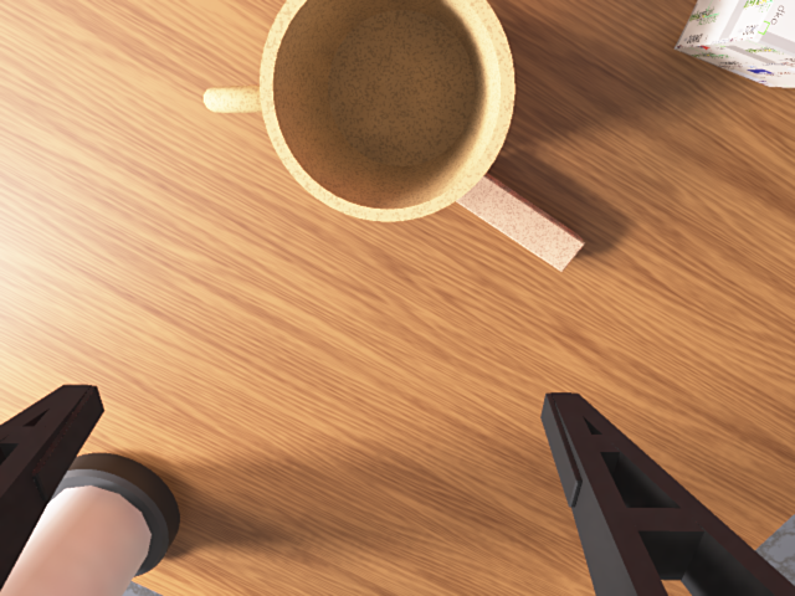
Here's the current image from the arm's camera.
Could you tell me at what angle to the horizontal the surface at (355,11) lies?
approximately 83°
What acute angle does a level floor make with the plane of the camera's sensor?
approximately 21°
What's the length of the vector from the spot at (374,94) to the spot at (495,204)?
approximately 0.078 m
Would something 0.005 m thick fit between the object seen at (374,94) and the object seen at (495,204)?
yes
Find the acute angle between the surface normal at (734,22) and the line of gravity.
approximately 90°
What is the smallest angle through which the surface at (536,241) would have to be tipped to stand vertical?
approximately 90°
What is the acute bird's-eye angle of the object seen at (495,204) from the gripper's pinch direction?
approximately 31°
